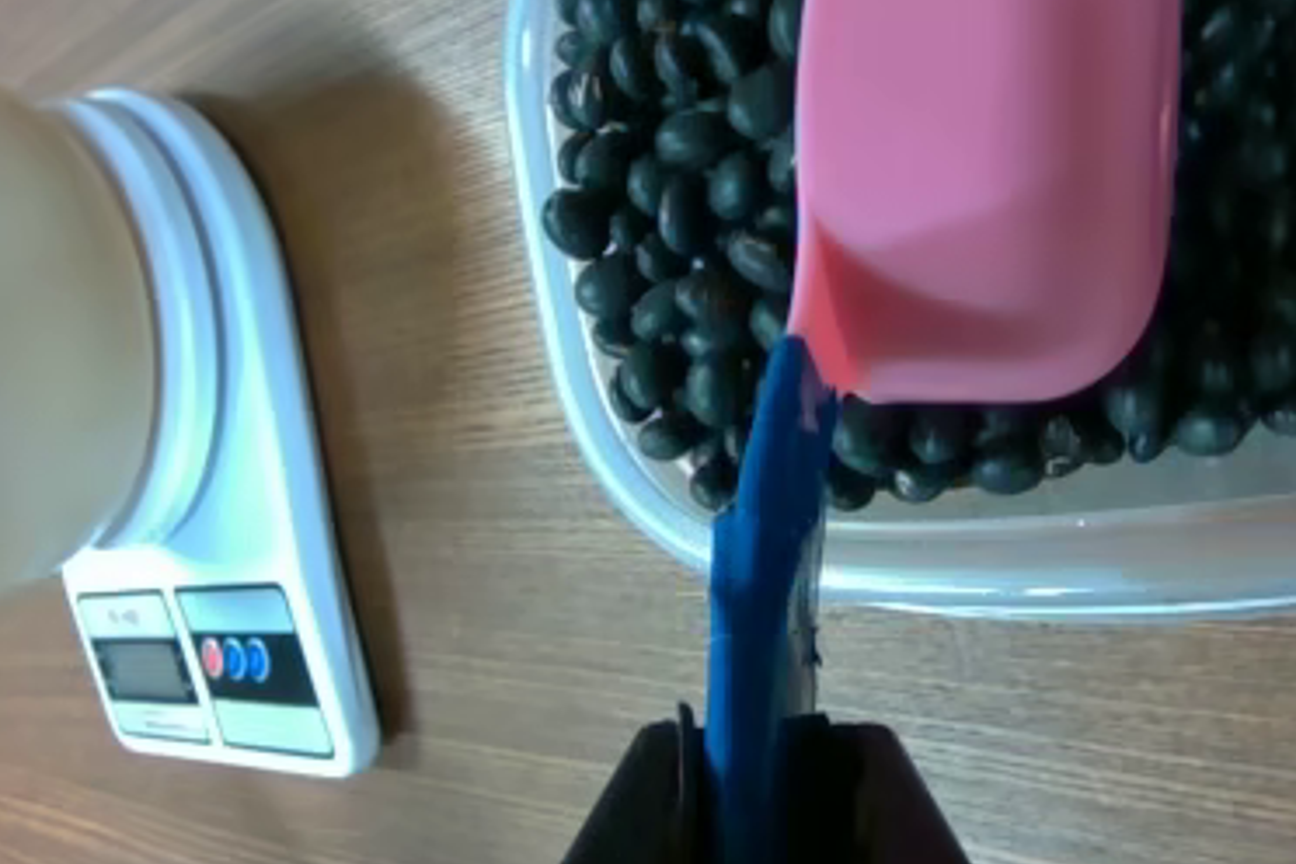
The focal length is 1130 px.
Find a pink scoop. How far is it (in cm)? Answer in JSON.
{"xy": [991, 5], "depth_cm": 12.0}
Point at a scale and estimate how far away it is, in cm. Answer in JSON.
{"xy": [203, 583], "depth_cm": 34.8}
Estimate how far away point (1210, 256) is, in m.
0.152
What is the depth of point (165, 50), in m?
0.370
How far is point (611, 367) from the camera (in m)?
0.171
